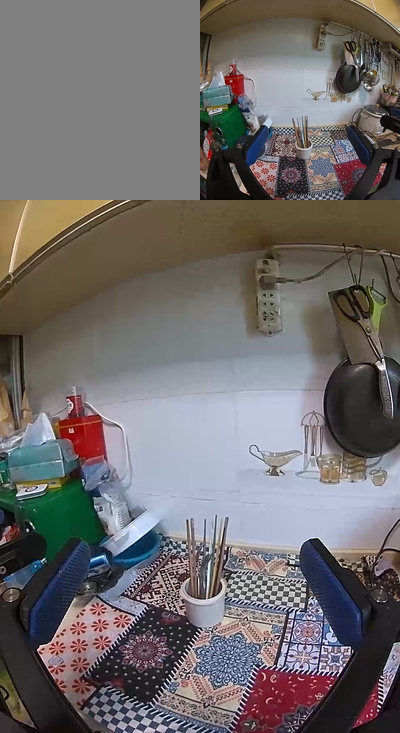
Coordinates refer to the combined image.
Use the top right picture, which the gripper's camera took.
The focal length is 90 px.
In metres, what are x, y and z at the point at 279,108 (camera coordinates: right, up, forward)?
(-0.145, -0.059, 0.666)

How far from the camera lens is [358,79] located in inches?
20.84

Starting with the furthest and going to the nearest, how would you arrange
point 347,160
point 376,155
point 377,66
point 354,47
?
point 377,66 → point 354,47 → point 347,160 → point 376,155

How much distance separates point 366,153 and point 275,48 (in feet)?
2.156

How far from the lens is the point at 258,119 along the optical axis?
510 mm

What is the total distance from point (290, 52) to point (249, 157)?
2.006 ft

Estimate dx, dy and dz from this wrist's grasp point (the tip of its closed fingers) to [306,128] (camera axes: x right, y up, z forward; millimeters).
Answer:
(24, -123, 378)

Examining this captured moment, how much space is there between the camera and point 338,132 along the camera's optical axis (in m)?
0.683

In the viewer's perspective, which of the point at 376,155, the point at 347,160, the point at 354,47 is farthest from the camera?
the point at 354,47

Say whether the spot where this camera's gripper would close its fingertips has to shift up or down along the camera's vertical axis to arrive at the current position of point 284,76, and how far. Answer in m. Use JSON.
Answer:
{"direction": "up", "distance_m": 0.189}

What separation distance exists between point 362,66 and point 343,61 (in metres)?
0.157

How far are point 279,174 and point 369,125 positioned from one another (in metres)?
0.683

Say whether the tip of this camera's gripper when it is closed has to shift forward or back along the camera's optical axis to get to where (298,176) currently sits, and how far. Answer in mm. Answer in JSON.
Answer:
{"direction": "forward", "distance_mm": 209}

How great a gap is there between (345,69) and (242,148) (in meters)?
0.636

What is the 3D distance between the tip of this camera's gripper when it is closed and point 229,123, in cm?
46.6

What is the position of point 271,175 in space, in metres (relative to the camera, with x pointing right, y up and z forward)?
(-0.143, -0.358, 0.327)

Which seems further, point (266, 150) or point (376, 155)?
point (266, 150)

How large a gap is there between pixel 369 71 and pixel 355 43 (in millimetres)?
231

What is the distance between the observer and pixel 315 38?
53.8cm

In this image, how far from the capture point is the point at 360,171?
31.4 centimetres

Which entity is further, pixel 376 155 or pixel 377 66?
pixel 377 66

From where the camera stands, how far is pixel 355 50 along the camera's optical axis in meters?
0.500

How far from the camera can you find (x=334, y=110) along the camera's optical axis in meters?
0.710

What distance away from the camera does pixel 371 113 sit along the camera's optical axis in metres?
0.537

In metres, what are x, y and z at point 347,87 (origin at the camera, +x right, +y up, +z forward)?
(0.326, 0.089, 0.593)

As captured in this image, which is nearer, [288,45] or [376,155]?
[376,155]

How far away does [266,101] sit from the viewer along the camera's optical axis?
0.643 m
